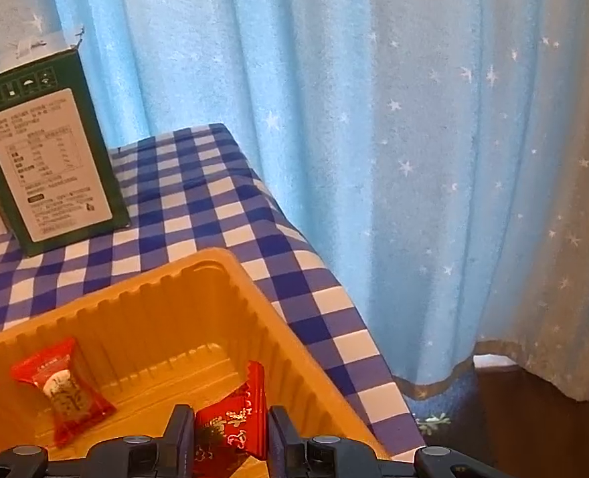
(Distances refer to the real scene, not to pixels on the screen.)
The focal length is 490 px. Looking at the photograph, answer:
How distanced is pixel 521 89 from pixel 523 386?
2.587 feet

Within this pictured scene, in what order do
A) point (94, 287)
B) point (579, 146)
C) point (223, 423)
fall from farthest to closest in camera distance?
point (579, 146) > point (94, 287) > point (223, 423)

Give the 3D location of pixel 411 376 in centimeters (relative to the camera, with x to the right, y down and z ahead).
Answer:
(27.8, 31.3, 112.1)

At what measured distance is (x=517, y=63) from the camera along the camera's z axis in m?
0.746

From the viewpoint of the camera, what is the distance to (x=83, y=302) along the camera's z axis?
33.2 cm

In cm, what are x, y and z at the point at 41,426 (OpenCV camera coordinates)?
(-18.3, 13.5, 31.4)

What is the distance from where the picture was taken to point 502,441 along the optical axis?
107.2cm

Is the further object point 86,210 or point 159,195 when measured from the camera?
point 159,195

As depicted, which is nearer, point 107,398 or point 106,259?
point 107,398

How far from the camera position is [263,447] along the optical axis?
123mm

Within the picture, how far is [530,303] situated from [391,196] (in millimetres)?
503

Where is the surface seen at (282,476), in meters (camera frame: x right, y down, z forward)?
(-0.001, 0.046, 0.091)

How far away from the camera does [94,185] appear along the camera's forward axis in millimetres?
486

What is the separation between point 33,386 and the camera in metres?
0.294

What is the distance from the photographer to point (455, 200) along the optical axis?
84.5cm

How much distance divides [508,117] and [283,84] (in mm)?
387

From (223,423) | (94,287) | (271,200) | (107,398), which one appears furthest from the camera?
(271,200)

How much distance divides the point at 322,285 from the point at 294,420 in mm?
161

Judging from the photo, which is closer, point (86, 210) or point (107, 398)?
point (107, 398)

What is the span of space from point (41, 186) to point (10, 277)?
10.2 centimetres

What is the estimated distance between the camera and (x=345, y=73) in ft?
2.481

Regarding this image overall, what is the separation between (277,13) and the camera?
0.730 meters

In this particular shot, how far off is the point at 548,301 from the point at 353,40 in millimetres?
761
